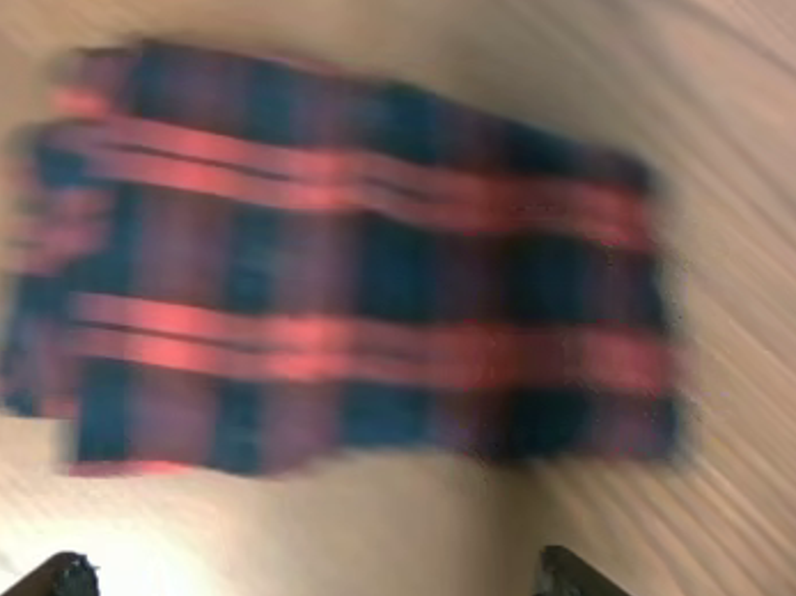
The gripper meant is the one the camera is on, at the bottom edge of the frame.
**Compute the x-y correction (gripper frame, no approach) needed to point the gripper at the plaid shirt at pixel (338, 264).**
0.022 m right, 0.067 m down

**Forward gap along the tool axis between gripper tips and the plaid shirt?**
0.283 m

